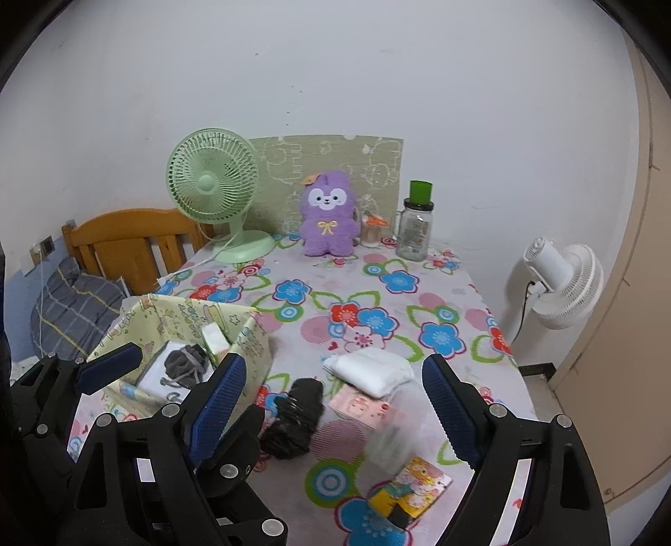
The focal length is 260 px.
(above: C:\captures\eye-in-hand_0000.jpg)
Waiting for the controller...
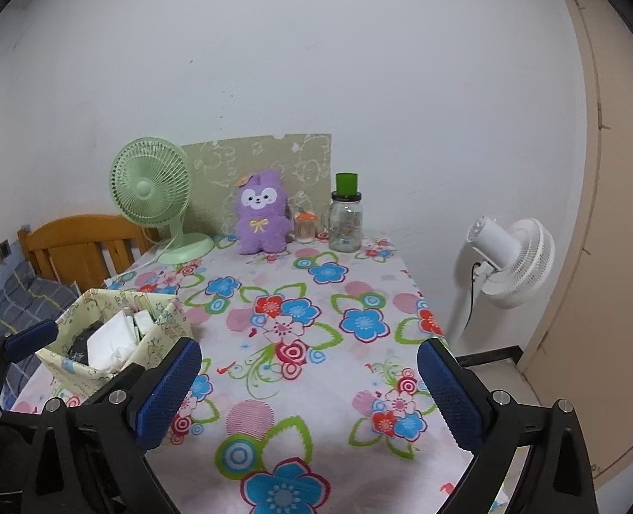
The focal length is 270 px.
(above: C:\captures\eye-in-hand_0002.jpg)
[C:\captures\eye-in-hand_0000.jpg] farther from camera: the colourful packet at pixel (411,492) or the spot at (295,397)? The spot at (295,397).
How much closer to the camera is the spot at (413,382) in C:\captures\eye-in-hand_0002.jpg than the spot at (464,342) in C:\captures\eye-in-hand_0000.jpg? 7.3 centimeters.
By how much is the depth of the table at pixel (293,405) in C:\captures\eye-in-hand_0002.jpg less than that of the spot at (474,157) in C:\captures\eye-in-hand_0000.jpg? 29.0 centimeters.
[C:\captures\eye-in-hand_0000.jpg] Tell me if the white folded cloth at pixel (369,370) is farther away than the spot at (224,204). Nope.
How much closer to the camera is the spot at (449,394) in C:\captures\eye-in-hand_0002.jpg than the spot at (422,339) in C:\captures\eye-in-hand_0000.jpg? 30.9 centimeters.
